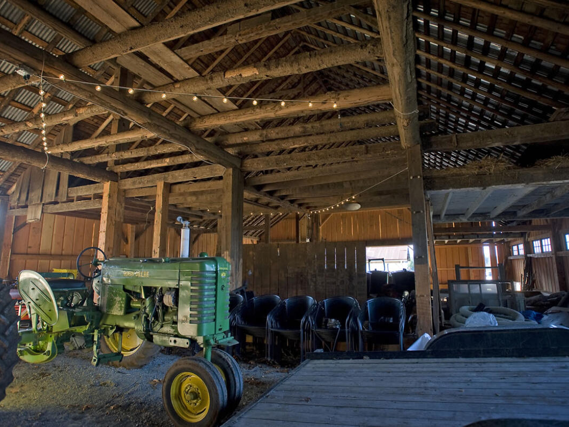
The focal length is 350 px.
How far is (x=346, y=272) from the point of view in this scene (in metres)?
8.87

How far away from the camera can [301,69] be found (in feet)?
12.2

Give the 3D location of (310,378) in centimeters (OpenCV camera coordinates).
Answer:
(16, 100, 209)

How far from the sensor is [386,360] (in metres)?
2.43

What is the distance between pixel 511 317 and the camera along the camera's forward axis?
5.10 m

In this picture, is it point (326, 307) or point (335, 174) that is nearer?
point (326, 307)

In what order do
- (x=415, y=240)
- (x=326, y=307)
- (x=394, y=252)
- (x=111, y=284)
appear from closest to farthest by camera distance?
(x=111, y=284) < (x=415, y=240) < (x=326, y=307) < (x=394, y=252)

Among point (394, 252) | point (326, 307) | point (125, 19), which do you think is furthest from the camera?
point (394, 252)

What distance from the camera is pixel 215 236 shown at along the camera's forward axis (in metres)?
17.6

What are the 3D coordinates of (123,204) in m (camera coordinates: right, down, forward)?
(-3.62, -0.20, 7.95)

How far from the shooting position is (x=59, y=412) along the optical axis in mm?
3487

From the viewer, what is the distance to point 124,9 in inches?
126

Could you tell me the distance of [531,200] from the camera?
23.0 feet

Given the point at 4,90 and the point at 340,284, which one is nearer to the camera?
the point at 4,90

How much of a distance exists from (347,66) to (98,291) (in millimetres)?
5217

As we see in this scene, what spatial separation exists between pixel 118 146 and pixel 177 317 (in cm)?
499

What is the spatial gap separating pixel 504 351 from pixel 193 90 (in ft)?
13.3

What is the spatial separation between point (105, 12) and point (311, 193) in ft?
20.8

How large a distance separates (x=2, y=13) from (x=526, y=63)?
22.0 feet

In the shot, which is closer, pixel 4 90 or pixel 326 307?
pixel 4 90

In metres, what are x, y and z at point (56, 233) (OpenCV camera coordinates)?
(-8.13, 0.72, 12.69)

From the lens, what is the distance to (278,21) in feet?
11.1

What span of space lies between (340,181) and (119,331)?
215 inches
